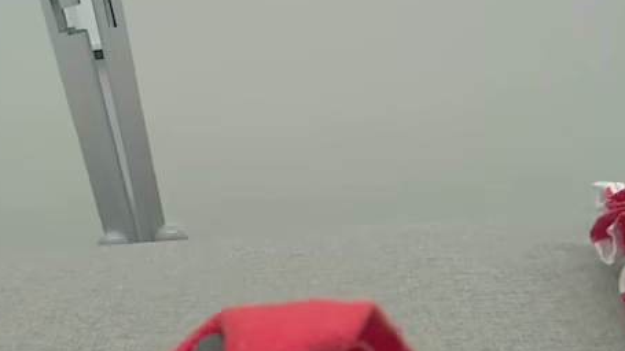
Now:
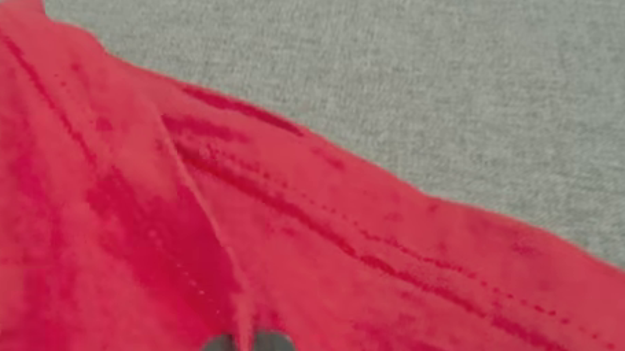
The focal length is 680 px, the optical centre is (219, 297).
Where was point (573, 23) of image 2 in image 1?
[345, 273]
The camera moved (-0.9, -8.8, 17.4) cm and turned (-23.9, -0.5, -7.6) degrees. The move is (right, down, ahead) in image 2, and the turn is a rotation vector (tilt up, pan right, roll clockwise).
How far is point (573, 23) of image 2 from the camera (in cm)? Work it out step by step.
Same point in image 1: (345, 273)
Lens distortion: small
Without the rotation = (345, 273) rotated by (23.9, 0.5, 7.6) degrees = (387, -12)
Disparity in x = 387 - 573 = -186 px
Pixels from centre = 387 - 219 = 168 px
Depth = (focal length * move right - pixels from centre * move ahead) / disparity = (680 * (-0.9) - 168 * 17.4) / (-186) = (-612 - 2923.2) / (-186) = -3535.2 / (-186) = 19.0 cm
